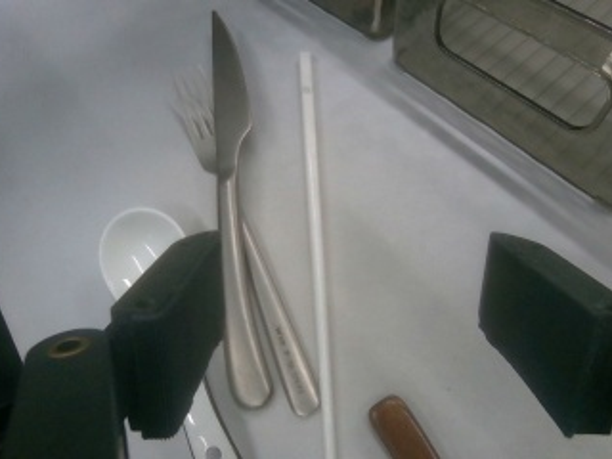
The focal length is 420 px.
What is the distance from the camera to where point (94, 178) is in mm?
244

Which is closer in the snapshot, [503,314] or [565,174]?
[503,314]

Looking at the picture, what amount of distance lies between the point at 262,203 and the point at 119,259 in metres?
0.074

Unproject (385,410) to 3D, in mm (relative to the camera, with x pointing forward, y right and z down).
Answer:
(164, 32, 72)

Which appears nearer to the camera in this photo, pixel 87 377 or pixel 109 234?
pixel 87 377

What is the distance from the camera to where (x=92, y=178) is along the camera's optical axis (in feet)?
0.801

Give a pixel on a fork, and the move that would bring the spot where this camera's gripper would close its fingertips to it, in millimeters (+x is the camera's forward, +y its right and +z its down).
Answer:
(197,109), offset (142, -77, -80)

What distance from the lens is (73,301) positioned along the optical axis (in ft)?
0.695

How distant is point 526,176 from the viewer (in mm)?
203

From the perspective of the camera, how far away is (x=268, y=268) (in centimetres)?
20.3

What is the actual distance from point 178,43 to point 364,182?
16.9 cm

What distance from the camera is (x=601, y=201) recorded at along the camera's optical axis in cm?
18.6

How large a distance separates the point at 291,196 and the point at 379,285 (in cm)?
6.6

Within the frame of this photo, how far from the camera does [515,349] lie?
8.6cm

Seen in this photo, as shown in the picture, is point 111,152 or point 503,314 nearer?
point 503,314

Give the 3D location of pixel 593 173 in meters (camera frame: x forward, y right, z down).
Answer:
(0.179, 0.127, -0.025)

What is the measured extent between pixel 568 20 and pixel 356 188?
0.111 metres

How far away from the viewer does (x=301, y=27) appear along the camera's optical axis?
0.272 m
